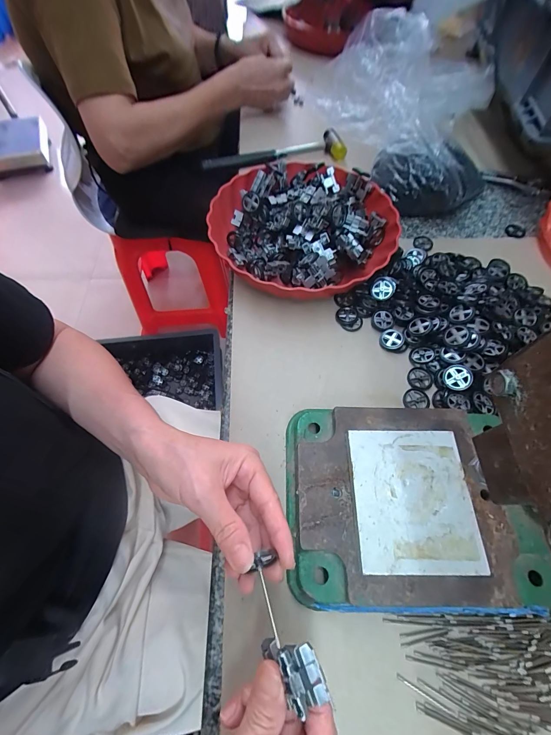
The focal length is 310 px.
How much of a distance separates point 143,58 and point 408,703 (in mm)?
883

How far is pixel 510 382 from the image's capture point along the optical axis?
0.405 feet

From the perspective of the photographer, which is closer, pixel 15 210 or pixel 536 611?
pixel 536 611

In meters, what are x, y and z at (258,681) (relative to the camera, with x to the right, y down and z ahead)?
(-0.010, 0.175, 0.175)

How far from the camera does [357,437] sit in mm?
272

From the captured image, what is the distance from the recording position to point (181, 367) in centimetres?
113.6

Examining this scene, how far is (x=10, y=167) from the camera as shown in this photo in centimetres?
159.3

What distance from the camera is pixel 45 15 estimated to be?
42.6 cm

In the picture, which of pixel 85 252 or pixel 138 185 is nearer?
pixel 138 185

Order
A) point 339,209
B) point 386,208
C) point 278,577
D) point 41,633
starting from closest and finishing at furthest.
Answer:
1. point 278,577
2. point 41,633
3. point 339,209
4. point 386,208

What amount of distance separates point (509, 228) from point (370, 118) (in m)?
0.27

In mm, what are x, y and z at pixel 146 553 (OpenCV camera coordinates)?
(-161, 233, 391)

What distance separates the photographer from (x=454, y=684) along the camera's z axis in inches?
9.33

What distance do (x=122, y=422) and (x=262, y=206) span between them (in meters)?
0.34

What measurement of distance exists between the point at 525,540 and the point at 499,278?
0.31 metres

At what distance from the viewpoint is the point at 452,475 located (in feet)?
0.85

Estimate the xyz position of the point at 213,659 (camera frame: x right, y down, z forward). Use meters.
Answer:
(-0.048, 0.226, 0.243)

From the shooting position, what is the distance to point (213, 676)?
0.24 metres

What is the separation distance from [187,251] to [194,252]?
0.02 metres

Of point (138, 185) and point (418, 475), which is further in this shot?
point (138, 185)

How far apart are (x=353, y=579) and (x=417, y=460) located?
0.345 ft

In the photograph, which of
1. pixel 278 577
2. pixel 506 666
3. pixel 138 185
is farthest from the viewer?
pixel 138 185

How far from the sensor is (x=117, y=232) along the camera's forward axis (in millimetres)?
800
